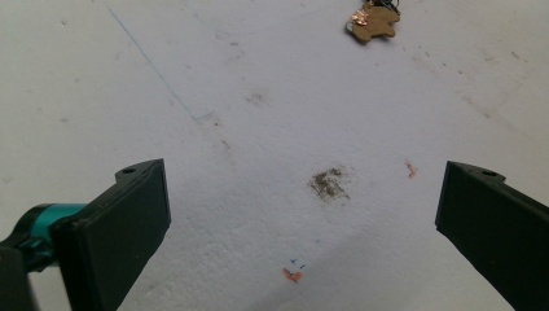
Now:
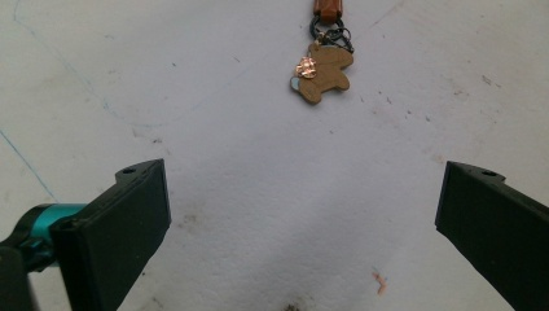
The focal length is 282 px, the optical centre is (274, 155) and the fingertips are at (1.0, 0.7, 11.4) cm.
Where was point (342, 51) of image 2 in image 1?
[390, 12]
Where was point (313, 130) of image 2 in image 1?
[362, 60]
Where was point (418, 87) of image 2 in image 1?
[454, 49]
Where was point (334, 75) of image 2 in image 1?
[383, 26]
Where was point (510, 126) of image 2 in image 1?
[535, 90]
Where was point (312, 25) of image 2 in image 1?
out of view
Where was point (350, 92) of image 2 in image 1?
[394, 42]
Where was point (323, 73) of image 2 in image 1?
[373, 23]
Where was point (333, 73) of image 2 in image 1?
[382, 25]
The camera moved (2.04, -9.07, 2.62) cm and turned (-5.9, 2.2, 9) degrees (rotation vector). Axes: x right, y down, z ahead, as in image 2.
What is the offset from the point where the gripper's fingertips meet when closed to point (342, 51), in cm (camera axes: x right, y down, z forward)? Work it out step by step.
Same point in image 1: (390, 12)
Lens distortion: small
Corrected for the turn = (390, 12) rotated by (5.9, -2.2, -9) degrees = (357, -41)
Parallax in y = -41 - 51 = -92 px
Pixels from centre = -41 - 155 = -196 px
Depth = (focal length * move down - pixels from centre * move ahead) / parallax = (282 * (-9.07) - (-196) * 2.62) / (-92) = (-2557.74 - (-513.52)) / (-92) = -2044.22 / (-92) = 22.2 cm
Right of the camera = (x - centre x) * depth / focal length = (342 - 274) * 22.2 / 282 = 5.4 cm
Down from the camera = (y - centre y) * depth / focal length = (51 - 155) * 22.2 / 282 = -8.2 cm
From the fingertips = (right, down, depth) - fingertips = (5.4, -8.2, 22.2) - (1.0, 0.7, 11.4) = (4.4, -8.9, 10.8) cm
Between the fingers? no
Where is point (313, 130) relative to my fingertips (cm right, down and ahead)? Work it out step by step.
Same point in image 1: (362, 60)
Lens distortion: small
Corrected for the turn = (362, 60) rotated by (5.9, -2.2, -9) degrees = (335, 15)
Parallax in y = 15 - 130 = -115 px
Pixels from centre = 15 - 155 = -140 px
Depth = (focal length * move down - pixels from centre * move ahead) / parallax = (282 * (-9.07) - (-140) * 2.62) / (-115) = (-2557.74 - (-366.8)) / (-115) = -2190.94 / (-115) = 19.1 cm
Right of the camera = (x - centre x) * depth / focal length = (313 - 274) * 19.1 / 282 = 2.6 cm
Down from the camera = (y - centre y) * depth / focal length = (130 - 155) * 19.1 / 282 = -1.7 cm
From the fingertips = (right, down, depth) - fingertips = (2.6, -1.7, 19.1) - (1.0, 0.7, 11.4) = (1.6, -2.4, 7.7) cm
Between the fingers? no
